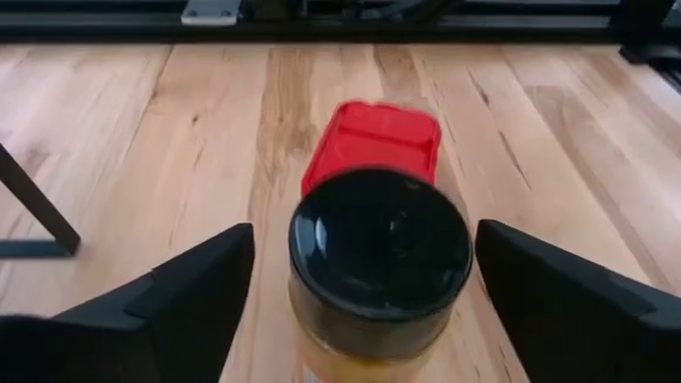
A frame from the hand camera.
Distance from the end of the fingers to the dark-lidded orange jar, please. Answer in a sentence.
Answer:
The dark-lidded orange jar sits 0.022 m from the gripper's fingertips.
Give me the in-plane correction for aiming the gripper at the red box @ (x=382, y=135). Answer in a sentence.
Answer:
For a straight-on approach to the red box, shift the end effector 0.009 m right and 0.014 m up.
